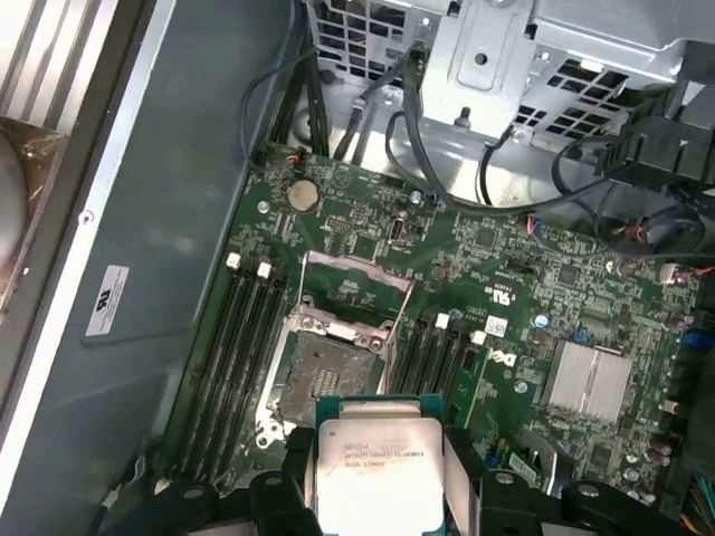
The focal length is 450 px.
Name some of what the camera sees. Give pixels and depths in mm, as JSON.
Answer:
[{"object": "cpu cover", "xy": [358, 266], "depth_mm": 290}, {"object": "socket", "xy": [325, 369], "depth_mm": 284}, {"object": "chip", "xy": [374, 469], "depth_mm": 150}]

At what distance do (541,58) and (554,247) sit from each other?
0.388 feet

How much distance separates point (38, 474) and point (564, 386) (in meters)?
0.27

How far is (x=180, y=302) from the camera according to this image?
10.08 inches

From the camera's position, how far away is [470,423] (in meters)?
0.28

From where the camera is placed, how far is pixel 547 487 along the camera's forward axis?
21.3 cm

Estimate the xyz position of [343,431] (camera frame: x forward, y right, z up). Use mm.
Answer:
(153, -4, -55)

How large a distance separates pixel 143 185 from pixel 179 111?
3.8 centimetres

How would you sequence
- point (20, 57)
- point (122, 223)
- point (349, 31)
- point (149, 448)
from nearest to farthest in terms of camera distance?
point (122, 223) → point (349, 31) → point (149, 448) → point (20, 57)

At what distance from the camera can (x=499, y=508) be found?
0.10 meters

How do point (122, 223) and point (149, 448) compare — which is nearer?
point (122, 223)

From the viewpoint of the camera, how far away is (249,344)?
0.29 metres

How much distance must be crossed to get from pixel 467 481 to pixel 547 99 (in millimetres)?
232

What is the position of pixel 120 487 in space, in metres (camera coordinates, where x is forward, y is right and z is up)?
(0.250, -0.134, -0.122)

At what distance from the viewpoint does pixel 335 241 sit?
0.961 ft

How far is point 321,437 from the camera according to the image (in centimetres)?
15.1

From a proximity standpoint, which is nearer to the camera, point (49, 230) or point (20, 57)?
point (49, 230)

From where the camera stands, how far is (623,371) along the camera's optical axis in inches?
10.76
